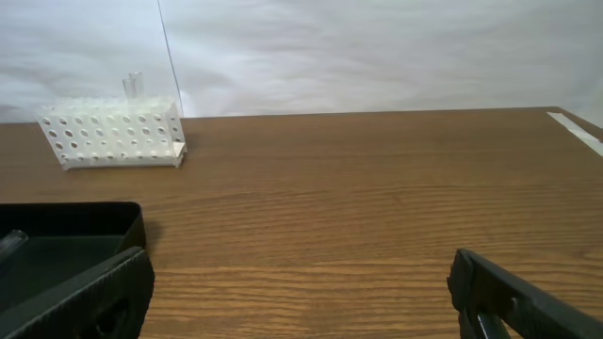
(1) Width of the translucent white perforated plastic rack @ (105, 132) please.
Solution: 10.1 cm.
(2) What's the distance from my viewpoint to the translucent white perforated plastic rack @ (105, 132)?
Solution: 43.9 cm.
